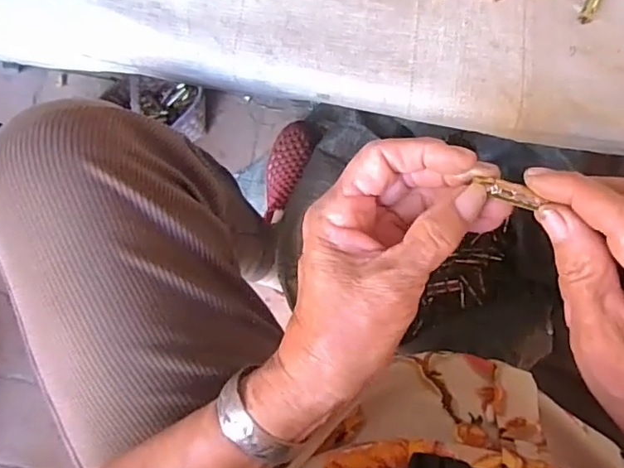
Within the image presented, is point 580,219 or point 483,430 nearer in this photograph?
point 580,219

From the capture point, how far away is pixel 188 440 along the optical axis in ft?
0.895

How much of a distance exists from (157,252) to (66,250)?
0.052 meters

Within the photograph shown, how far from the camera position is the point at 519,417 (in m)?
0.327

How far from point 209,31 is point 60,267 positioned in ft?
0.624

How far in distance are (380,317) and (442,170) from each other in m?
0.074

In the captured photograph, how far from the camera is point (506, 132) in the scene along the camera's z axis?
363 millimetres

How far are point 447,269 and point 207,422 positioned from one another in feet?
1.360

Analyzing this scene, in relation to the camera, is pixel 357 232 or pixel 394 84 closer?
pixel 357 232

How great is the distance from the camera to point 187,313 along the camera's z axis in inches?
14.23

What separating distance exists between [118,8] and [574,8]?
0.336 meters

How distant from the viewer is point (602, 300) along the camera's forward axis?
220mm

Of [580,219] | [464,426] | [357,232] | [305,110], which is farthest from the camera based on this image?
[305,110]

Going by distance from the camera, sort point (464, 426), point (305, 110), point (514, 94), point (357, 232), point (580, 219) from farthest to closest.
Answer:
point (305, 110)
point (514, 94)
point (464, 426)
point (357, 232)
point (580, 219)

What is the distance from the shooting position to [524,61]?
1.166 feet

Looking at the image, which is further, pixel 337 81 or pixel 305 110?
pixel 305 110

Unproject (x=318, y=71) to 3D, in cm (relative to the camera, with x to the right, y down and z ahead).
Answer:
(0.6, -11.9, 36.8)

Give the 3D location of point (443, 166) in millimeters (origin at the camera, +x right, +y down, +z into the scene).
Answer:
(63, -33, 240)

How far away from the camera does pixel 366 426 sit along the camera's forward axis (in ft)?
1.062

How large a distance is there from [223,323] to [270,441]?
0.399 ft

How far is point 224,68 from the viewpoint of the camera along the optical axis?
1.237 feet

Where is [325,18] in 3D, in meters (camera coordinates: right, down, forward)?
(0.010, -0.160, 0.371)

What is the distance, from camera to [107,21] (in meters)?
0.379
